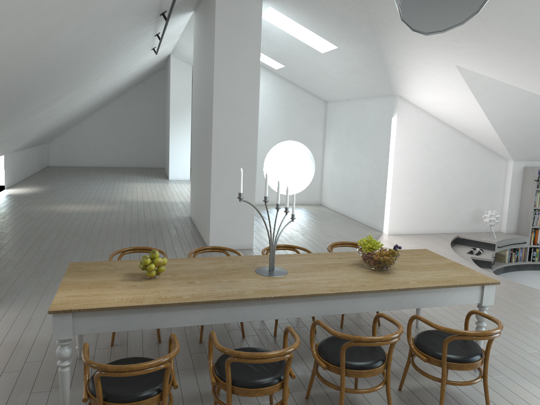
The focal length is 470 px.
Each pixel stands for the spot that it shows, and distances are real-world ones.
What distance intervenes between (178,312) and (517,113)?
6.73 metres

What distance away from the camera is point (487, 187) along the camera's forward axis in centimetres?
938

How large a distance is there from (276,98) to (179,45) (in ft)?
12.3

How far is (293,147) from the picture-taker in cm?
1894

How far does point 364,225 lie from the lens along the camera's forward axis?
962cm

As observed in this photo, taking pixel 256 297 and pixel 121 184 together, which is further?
pixel 121 184

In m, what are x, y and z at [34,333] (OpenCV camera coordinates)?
(-2.15, 1.32, 4.26)

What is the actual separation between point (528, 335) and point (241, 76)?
196 inches

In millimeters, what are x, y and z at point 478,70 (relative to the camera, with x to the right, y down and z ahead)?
(2682, -1518, 6010)

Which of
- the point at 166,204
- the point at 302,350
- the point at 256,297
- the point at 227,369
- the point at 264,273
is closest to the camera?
the point at 227,369

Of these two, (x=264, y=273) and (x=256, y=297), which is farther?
(x=264, y=273)

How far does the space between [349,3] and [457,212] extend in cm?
519

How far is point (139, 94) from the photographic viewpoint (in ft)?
62.4

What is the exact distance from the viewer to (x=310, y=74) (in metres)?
9.87

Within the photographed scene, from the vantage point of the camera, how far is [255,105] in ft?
23.5

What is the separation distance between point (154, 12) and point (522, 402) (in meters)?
6.38

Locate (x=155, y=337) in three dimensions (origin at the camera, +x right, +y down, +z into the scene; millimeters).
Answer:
(-1054, 1367, 4295)

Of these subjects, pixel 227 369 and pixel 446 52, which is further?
pixel 446 52

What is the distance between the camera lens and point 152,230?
8.42 metres

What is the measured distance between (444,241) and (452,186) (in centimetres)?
124

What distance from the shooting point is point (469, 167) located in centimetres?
920

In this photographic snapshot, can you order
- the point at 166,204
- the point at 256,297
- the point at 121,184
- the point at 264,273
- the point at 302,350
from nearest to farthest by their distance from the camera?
the point at 256,297 → the point at 264,273 → the point at 302,350 → the point at 166,204 → the point at 121,184

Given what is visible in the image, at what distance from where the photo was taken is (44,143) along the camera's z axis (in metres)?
17.1
